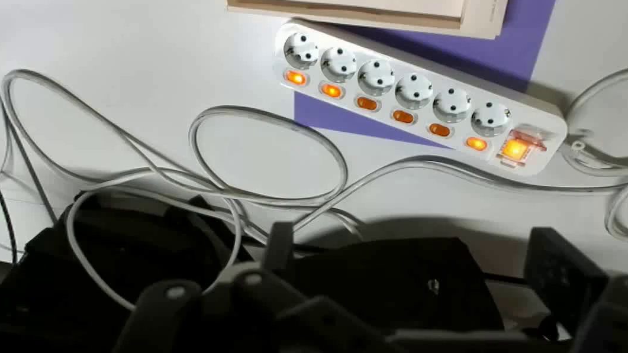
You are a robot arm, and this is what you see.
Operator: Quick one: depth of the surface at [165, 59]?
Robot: 56 cm.
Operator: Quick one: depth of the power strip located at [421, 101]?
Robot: 47 cm.
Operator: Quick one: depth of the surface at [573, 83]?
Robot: 44 cm.
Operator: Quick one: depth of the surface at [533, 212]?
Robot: 53 cm.
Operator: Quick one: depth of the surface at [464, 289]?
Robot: 52 cm.
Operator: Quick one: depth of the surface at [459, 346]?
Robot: 9 cm.
